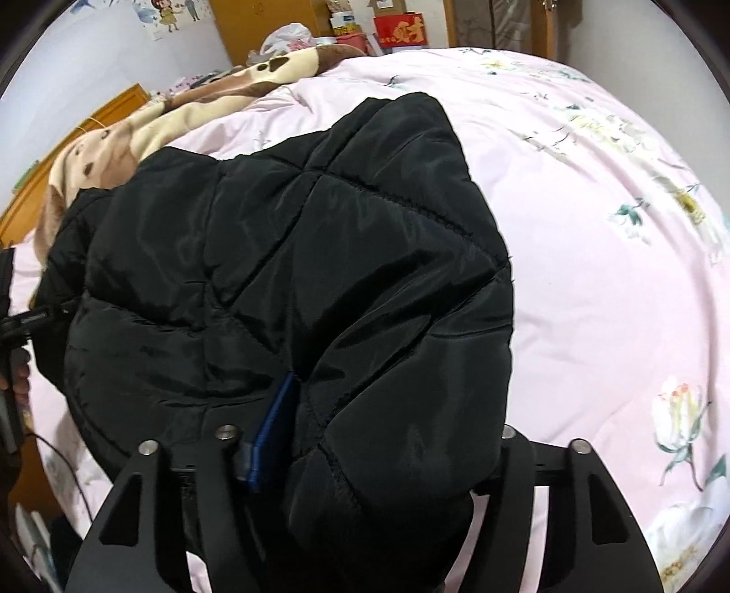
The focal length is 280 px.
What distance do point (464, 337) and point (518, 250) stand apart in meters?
0.161

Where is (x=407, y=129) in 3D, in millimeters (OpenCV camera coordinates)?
(20, -79, 108)

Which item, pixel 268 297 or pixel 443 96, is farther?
pixel 443 96

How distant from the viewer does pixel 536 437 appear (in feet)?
0.429

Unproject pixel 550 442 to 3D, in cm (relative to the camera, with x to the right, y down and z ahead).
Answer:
(11.2, 8.2, 12.6)

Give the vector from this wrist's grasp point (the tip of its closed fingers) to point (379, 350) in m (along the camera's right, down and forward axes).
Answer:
(0.004, -0.023, -0.044)

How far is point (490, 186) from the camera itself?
0.798 ft

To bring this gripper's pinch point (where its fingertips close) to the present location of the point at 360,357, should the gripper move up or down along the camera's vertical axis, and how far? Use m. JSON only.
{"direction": "up", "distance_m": 0.020}

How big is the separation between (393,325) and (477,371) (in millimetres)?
30

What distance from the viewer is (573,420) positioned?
0.128 m

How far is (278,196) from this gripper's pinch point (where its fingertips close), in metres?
0.103

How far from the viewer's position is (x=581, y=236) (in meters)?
0.186

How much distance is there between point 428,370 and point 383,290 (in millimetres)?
34

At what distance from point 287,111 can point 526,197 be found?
0.503 m

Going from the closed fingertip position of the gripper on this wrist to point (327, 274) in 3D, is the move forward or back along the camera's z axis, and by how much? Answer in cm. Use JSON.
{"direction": "back", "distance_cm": 2.2}

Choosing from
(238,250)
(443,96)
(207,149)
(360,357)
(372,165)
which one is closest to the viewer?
(360,357)

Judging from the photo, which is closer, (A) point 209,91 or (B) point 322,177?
(B) point 322,177

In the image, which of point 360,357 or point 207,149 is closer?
point 360,357

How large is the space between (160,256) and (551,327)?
0.258 meters

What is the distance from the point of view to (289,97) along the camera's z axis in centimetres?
52.8

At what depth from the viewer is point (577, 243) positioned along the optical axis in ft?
0.605

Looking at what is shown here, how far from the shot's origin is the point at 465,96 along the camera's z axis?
14.25 inches

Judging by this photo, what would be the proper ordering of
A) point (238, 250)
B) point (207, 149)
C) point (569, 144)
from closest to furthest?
point (238, 250) < point (569, 144) < point (207, 149)

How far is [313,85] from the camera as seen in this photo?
0.485 metres

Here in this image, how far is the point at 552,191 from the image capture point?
219 millimetres

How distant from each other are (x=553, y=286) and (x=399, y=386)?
0.170m

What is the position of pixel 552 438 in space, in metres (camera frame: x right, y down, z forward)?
(0.114, 0.080, 0.127)
